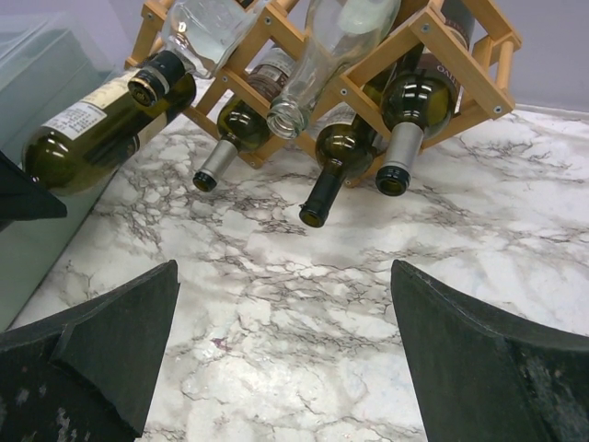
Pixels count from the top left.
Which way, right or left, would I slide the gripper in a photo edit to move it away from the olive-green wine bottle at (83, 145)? right
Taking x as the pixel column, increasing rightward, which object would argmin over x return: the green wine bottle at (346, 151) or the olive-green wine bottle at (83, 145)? the olive-green wine bottle
